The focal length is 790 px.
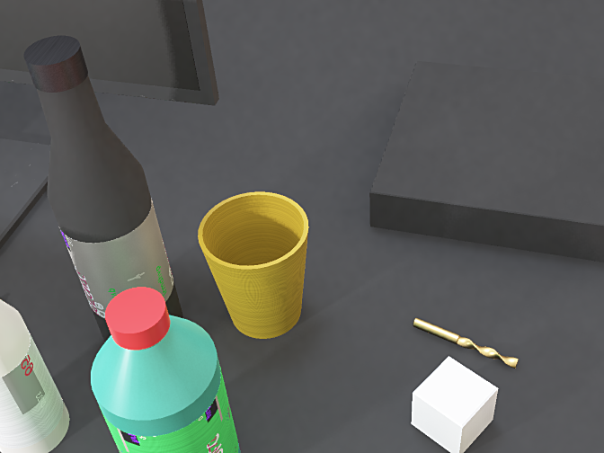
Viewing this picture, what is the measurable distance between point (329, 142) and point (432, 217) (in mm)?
152

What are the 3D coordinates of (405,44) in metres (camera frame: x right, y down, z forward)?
(0.109, -0.192, 0.830)

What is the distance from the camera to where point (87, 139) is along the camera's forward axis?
443 mm

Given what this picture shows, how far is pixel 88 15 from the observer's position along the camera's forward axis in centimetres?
50.1

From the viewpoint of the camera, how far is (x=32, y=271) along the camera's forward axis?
0.625 meters

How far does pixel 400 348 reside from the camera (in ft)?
1.789

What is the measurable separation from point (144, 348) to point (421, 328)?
0.760 ft

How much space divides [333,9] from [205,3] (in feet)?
0.508

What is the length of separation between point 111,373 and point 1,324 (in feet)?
0.279

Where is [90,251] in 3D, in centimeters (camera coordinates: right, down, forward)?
(-13.0, 1.5, 48.2)

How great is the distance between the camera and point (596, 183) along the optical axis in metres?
0.596

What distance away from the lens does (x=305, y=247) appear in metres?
0.517

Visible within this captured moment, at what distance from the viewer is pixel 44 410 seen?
48.5 centimetres

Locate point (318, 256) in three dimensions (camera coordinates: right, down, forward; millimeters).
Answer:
(13, 24, 615)

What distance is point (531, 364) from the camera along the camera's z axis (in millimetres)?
528

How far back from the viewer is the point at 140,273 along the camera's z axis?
50.5 centimetres

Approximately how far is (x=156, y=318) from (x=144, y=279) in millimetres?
132
